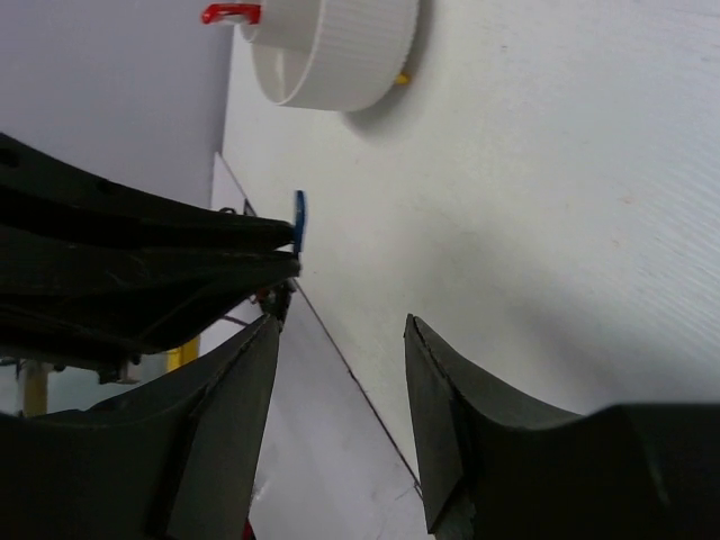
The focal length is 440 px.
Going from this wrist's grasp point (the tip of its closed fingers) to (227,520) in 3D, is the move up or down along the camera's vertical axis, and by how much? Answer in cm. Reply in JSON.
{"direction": "down", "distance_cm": 3.6}

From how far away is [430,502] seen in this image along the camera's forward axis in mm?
101

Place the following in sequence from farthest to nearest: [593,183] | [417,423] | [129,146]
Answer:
[129,146]
[593,183]
[417,423]

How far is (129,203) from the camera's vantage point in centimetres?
17.8

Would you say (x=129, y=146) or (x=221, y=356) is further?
(x=129, y=146)

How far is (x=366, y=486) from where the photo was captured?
0.483m

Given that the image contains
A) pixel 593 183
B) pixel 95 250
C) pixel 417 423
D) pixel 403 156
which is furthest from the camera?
pixel 403 156

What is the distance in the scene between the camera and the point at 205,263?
181 millimetres

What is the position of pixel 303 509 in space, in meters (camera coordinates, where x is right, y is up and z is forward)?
(-0.086, -0.348, 0.655)

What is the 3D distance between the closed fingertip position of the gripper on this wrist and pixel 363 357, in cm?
32.3

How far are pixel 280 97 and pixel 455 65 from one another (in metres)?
0.150

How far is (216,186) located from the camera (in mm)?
885

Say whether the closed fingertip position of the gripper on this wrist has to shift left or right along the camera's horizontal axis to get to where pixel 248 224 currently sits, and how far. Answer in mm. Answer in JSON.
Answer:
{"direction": "left", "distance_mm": 44}

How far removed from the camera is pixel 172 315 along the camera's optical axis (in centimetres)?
20.1

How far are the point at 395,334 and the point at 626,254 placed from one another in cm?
22.3

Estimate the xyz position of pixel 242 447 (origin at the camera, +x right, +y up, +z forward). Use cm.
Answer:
(-2.8, -4.0, 10.4)

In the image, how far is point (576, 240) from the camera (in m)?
0.251

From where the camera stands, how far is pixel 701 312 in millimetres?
202

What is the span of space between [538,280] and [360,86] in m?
0.198

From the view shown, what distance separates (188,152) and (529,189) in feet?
2.441

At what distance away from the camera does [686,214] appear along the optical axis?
0.204m

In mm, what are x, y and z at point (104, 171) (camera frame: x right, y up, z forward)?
(-470, 193, 801)

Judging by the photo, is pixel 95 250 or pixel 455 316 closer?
pixel 95 250

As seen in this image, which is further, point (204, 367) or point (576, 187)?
point (576, 187)

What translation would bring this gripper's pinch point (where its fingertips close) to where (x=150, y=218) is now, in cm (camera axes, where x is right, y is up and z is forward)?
(-8.0, 4.0, 3.0)

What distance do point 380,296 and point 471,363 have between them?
32.9cm

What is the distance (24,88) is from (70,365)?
712 millimetres
